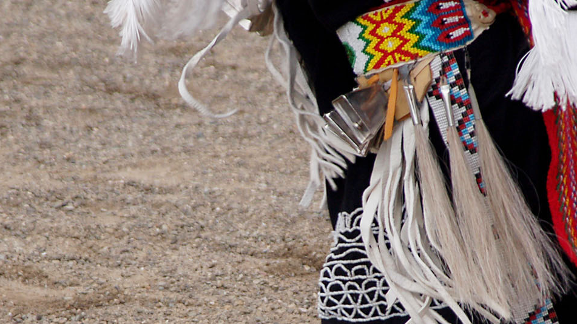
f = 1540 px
Query: Work out how far the horsehair tassel seen at (440,212) is from the camera's viewpoint. Measure in meters.
Result: 1.21 metres
